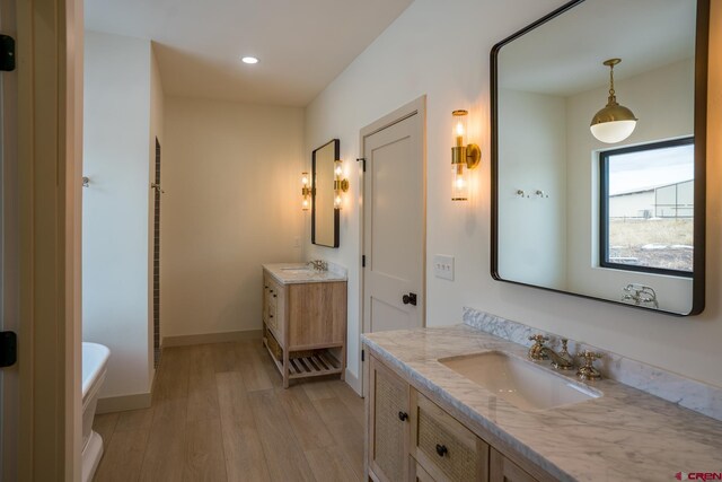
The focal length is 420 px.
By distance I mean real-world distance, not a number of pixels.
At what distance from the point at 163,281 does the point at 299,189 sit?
1.86 meters

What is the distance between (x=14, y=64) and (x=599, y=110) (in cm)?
176

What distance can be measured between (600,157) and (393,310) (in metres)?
1.75

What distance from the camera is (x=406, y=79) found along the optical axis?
2.68 meters

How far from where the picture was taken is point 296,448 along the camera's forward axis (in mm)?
2570

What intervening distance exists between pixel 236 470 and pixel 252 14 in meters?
2.83

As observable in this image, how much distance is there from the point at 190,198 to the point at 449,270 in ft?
11.4

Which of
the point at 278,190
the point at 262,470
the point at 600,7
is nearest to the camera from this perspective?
the point at 600,7

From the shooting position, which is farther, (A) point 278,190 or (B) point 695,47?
(A) point 278,190

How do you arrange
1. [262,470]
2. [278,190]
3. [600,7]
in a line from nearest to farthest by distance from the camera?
[600,7] < [262,470] < [278,190]

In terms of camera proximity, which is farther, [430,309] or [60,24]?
[430,309]

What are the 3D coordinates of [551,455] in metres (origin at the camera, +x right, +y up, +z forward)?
(0.42, -0.47, 0.92)

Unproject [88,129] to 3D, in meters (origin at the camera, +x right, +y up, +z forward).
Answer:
(-1.95, 0.80, 2.99)

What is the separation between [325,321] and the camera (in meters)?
3.62

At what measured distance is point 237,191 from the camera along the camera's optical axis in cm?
487

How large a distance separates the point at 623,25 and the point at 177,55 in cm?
332

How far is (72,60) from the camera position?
1297 mm

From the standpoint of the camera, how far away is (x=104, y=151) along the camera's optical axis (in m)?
3.03

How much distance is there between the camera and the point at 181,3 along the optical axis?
264cm

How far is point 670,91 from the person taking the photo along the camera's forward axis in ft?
3.92

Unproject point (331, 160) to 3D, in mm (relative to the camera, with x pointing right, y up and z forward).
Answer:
(-289, 773, 4027)

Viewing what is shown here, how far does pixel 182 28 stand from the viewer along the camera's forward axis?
9.80ft
